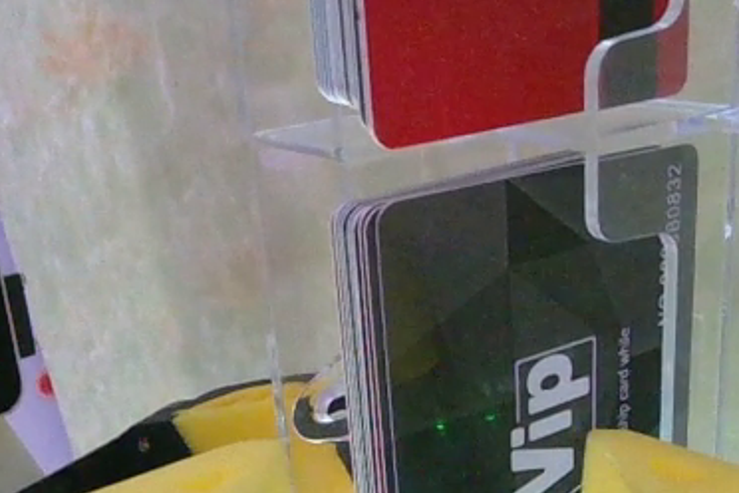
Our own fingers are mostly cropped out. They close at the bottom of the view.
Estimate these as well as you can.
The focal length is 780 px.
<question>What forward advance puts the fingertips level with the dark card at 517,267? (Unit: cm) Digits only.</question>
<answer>2.5</answer>
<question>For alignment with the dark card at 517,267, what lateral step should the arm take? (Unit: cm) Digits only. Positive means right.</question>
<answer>1.2</answer>
